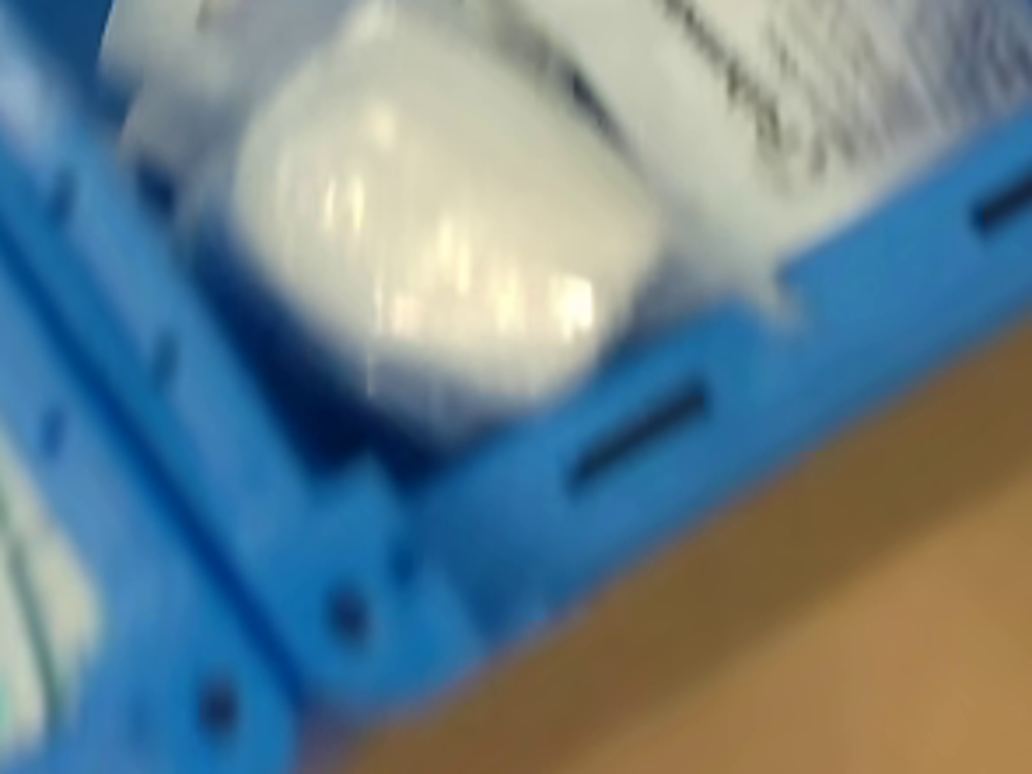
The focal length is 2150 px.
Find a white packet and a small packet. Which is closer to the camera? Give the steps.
White packet: pixel (792, 19), depth ≈ 28.3 cm
Small packet: pixel (397, 194), depth ≈ 25.1 cm
Comparison: 25.1 < 28.3
Closer: small packet
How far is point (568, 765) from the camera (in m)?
0.303
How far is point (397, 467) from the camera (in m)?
0.275
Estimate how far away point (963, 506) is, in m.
0.309
